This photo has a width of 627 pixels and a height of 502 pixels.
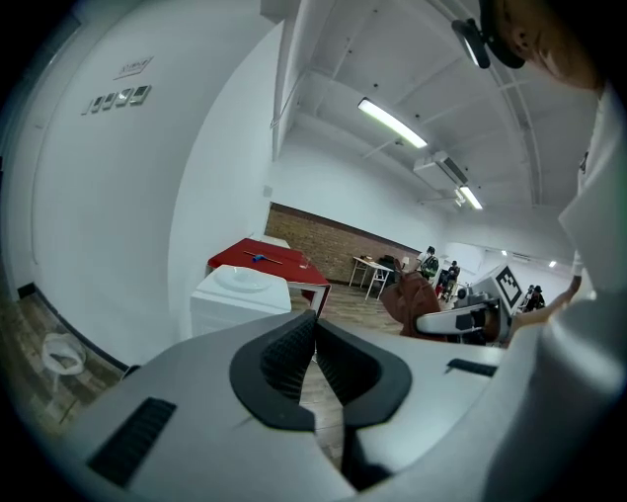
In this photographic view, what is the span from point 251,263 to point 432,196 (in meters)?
4.814

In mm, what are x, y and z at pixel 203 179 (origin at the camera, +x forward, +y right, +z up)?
(485, -442, 285)

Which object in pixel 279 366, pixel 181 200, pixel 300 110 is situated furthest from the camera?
pixel 300 110

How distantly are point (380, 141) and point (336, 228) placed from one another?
202.4cm

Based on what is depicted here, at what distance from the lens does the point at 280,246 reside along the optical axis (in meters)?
2.129

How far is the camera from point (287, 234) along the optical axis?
9.577 feet

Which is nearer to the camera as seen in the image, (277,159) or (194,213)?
(194,213)

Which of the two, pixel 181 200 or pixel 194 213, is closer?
pixel 181 200

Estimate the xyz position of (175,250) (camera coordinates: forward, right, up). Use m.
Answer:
(0.414, -0.484, -0.002)

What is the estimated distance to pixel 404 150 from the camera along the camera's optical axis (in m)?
2.342

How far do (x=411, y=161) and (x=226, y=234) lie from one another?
3654mm

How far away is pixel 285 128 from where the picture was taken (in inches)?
75.93

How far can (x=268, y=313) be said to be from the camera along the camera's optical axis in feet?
1.223

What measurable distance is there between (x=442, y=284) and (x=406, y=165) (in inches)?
160.36

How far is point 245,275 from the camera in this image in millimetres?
486

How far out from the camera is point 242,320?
359 mm

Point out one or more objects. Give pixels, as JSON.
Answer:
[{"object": "wall sign", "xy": [134, 67]}]

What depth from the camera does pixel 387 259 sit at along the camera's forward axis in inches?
138.56
